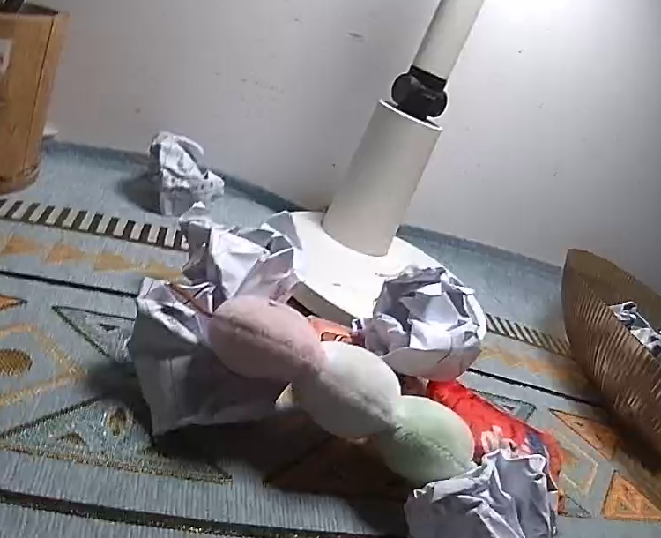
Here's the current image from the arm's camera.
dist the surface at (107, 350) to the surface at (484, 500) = 16.2 centimetres.
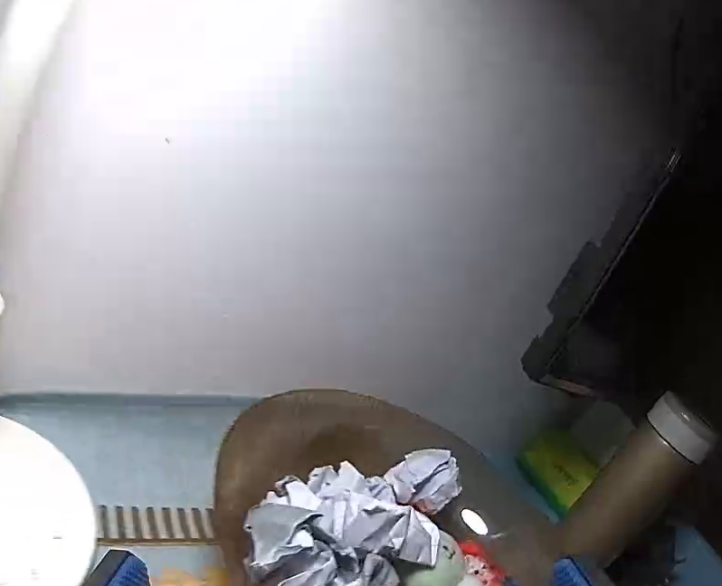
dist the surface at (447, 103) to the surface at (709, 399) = 36.7 centimetres.
